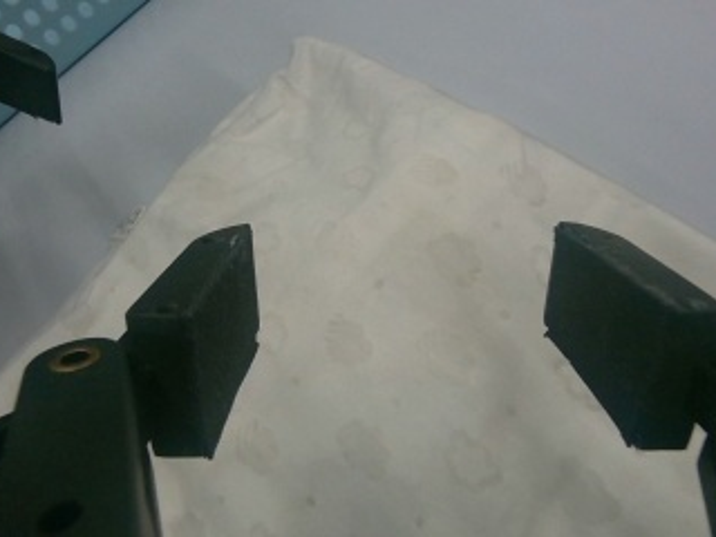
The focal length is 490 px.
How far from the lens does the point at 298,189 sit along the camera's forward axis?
8.73 inches

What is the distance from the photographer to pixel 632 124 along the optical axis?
0.19 m

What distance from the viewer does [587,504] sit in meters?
0.14

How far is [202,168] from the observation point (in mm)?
244

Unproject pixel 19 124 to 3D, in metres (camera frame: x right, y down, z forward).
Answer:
(-0.237, -0.101, 0.343)

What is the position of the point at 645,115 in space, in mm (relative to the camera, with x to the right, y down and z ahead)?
(114, -61, 189)

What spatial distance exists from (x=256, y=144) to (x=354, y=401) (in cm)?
14.5

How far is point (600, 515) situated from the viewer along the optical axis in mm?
135

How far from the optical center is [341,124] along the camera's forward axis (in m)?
0.23

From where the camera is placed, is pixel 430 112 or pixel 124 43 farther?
pixel 124 43

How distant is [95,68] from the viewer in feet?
1.13

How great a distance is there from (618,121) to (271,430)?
17.9 cm

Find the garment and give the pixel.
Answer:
(421, 191)

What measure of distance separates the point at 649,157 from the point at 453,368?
109mm

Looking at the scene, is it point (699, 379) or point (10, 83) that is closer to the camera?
point (699, 379)

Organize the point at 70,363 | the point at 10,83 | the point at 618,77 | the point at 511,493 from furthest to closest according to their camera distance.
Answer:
the point at 618,77 > the point at 10,83 > the point at 511,493 > the point at 70,363

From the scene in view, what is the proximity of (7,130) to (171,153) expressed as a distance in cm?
16.1

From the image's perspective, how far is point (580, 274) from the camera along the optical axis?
9.0cm
